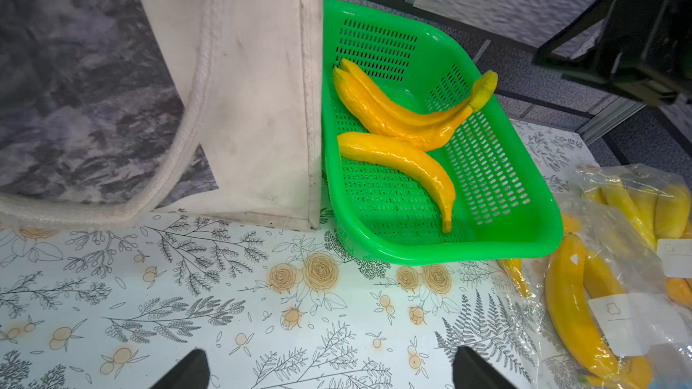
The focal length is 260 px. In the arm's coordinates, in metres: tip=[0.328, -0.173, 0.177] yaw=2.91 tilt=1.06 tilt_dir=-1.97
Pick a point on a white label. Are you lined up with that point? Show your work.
White label: pixel (639, 321)
Spot straight below the gripper: (274, 377)
Gap right in the image ~ 0.361 m
Gap up in the image ~ 0.044 m
Image right, in the arm's axes = (cos(yaw), sin(yaw)) = (cos(2.91), sin(2.91)) = (-0.973, 0.230)
Image up, in the arm's axes = (-sin(yaw), cos(yaw)) = (-0.230, -0.973)
Move = gap right * image right + gap up * image up = 0.361 * (-0.973, 0.230) + 0.044 * (-0.230, -0.973) = (-0.361, 0.040) m
New position = tip + move = (0.328, -0.173) + (-0.361, 0.040) = (-0.033, -0.133) m
Length of the move = sqrt((-0.361)**2 + 0.040**2) = 0.363 m
Lined up (within 0.02 m)? 0.363 >= 0.02, so no
